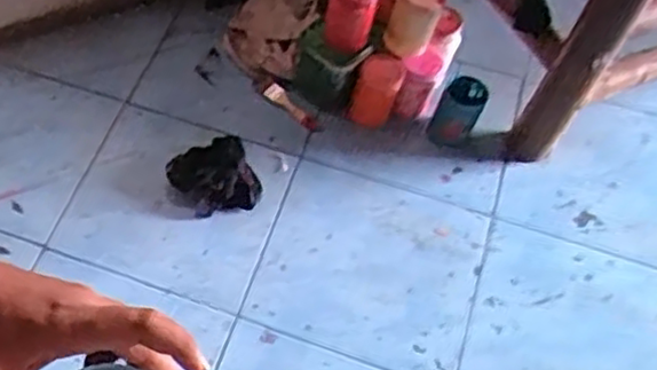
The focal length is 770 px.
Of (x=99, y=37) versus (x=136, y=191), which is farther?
(x=99, y=37)

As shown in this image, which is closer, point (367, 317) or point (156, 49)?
point (367, 317)

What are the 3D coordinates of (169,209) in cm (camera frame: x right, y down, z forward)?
(-30.9, 4.5, 147.9)

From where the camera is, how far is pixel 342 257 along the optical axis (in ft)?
4.824

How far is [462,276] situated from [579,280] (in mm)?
215

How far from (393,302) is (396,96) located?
0.434 metres

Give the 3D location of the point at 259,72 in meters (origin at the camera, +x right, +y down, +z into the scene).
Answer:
(-0.155, -0.242, 1.702)

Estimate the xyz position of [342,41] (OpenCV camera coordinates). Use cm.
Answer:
(1.9, -27.3, 155.8)

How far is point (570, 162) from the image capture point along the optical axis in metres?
1.692

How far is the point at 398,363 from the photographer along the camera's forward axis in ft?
4.489

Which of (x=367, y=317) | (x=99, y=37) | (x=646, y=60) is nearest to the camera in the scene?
(x=367, y=317)

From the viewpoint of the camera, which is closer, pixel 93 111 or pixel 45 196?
pixel 45 196

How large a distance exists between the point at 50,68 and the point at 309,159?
60.6cm

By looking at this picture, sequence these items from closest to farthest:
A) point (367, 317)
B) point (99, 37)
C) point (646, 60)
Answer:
point (367, 317) < point (646, 60) < point (99, 37)

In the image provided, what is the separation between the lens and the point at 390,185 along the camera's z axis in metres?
1.601

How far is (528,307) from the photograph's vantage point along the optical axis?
57.71 inches

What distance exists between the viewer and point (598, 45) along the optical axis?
1389 millimetres

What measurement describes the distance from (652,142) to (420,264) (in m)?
0.570

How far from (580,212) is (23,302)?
139.2cm

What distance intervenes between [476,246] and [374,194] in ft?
0.712

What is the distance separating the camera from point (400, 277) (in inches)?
57.12

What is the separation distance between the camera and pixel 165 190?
151.1 centimetres

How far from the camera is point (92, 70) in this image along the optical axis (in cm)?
167.9
